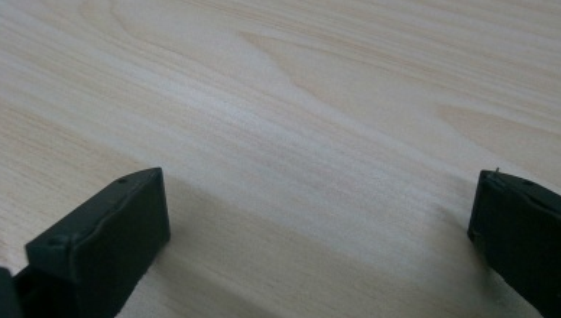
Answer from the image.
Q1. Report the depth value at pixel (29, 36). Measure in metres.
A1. approx. 0.140 m

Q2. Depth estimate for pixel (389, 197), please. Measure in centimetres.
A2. approx. 10.3 cm

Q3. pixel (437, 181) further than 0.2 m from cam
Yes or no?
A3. no

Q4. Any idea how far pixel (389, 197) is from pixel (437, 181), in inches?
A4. approx. 0.7 in

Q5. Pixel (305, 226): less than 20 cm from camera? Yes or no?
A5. yes

